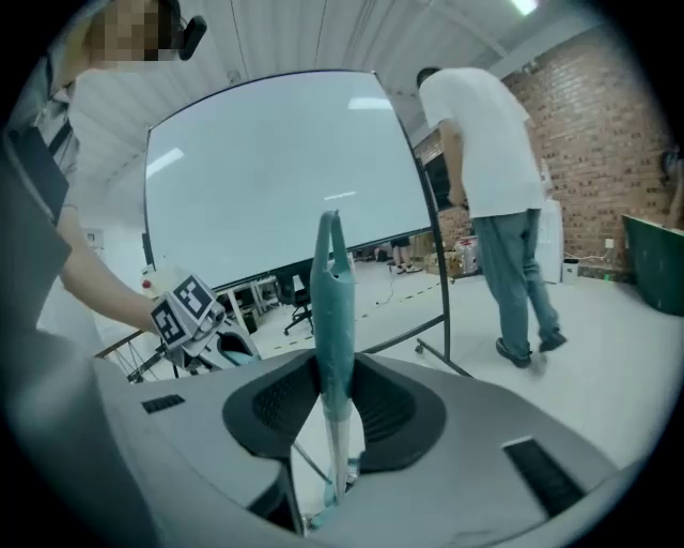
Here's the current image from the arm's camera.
How far back from the lens is the surface at (374, 283)? A rough figure will do.
The camera is 290 centimeters from the surface at (374, 283).
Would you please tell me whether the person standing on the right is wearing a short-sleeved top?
Yes, the person on the right is wearing a short-sleeved top.
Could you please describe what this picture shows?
A fisheye view shows a gripper holding a teal handle with a loop at the top, in a bright room with a large whiteboard on a stand and people nearby.
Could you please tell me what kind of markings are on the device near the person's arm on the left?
It has black-and-white square markers with blocky patterns.
